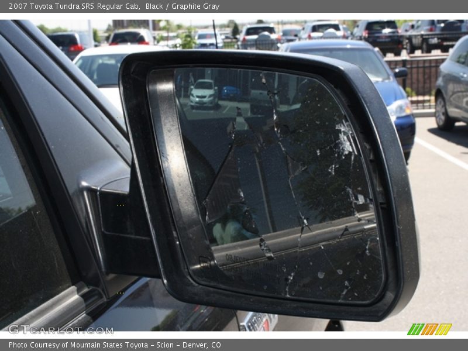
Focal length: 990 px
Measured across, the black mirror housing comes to 245 mm.
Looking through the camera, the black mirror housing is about 833 mm away.
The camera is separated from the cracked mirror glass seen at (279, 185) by 837 mm.
